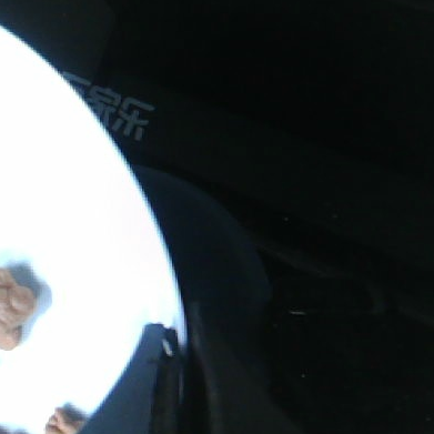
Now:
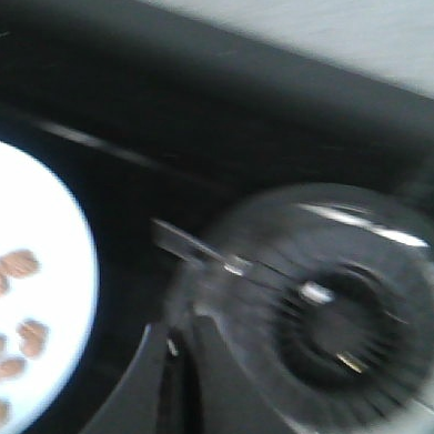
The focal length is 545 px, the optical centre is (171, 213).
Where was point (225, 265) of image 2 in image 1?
out of view
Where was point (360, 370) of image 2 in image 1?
out of view
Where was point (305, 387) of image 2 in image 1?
out of view
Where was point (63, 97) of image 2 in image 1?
out of view
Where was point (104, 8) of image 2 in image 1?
out of view
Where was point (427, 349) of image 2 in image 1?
out of view
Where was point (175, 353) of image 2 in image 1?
on the gripper
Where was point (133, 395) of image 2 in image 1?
on the gripper
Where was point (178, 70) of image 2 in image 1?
out of view
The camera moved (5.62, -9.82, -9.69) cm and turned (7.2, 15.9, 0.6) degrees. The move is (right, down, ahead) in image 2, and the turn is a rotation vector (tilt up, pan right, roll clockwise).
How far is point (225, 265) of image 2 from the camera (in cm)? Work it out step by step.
Same point in image 1: out of view, so can't triangulate
Depth ≈ 31.1 cm
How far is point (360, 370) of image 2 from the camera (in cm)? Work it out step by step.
Same point in image 1: out of view, so can't triangulate
Depth ≈ 28.1 cm
